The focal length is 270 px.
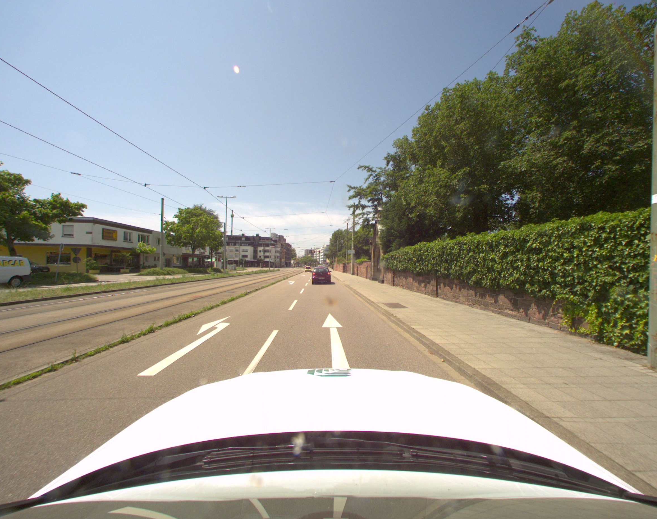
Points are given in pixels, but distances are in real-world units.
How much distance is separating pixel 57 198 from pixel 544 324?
33.2 meters

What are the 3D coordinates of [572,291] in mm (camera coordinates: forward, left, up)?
(5404, -4802, -630)

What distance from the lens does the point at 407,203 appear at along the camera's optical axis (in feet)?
59.8

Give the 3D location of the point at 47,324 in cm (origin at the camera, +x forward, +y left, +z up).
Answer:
(669, 702, -161)

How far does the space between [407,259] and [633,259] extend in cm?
1062

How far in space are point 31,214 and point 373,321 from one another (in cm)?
2795

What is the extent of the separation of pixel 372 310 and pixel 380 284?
11556 mm

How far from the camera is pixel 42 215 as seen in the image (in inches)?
825

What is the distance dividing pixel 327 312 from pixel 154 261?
52.0 metres

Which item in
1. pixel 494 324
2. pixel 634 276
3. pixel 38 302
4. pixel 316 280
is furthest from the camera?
pixel 316 280

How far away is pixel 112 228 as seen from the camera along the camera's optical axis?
3699 centimetres

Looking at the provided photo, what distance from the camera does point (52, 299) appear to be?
10943 mm

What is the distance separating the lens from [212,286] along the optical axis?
19489 millimetres

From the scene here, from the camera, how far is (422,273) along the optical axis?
13621mm

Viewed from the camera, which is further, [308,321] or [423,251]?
[423,251]

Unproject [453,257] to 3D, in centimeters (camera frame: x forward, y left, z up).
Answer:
(993, -454, 5)

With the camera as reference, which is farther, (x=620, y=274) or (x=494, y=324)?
(x=494, y=324)

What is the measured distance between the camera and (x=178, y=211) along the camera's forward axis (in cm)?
4569

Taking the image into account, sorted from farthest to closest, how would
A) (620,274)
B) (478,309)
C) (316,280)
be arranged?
(316,280)
(478,309)
(620,274)

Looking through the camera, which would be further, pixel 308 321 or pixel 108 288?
pixel 108 288

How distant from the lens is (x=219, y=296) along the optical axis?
43.5ft

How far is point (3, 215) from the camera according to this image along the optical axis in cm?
1682

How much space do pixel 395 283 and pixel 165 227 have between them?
40682 mm
